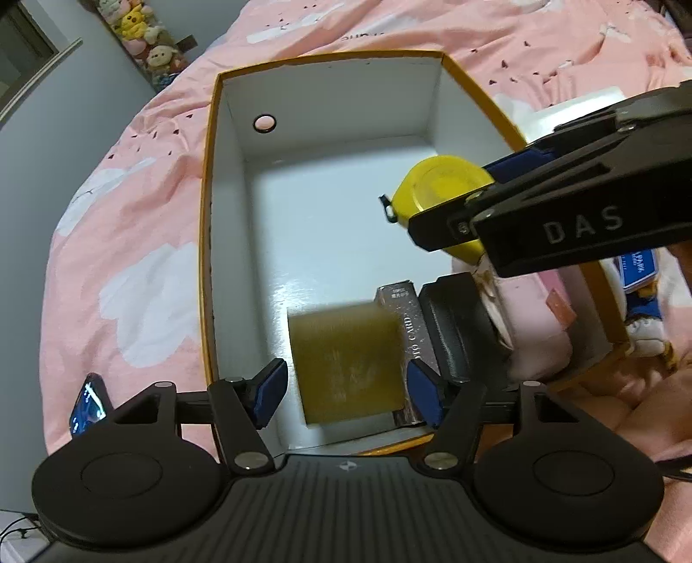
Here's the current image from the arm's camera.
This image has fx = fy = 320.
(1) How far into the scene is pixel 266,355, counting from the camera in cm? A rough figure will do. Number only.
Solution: 24
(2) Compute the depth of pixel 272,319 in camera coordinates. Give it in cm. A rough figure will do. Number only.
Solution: 26
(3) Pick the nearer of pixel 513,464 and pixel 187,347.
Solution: pixel 513,464
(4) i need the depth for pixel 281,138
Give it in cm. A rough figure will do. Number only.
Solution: 31
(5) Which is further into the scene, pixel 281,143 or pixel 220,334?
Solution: pixel 281,143
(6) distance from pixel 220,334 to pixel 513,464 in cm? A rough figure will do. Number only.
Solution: 14
